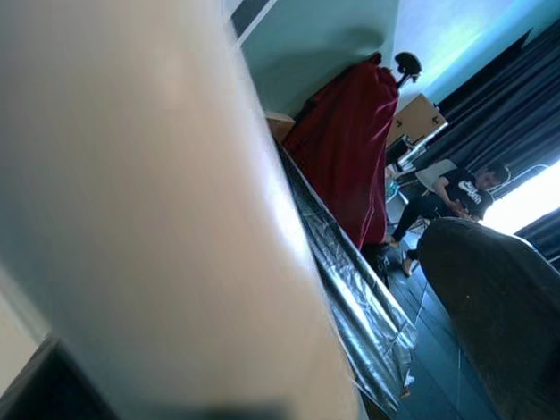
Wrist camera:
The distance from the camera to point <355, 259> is 85 cm.
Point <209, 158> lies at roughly 7 cm from the camera.
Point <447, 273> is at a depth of 8 cm.
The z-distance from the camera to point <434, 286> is 9 cm.
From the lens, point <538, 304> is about 6 cm away.
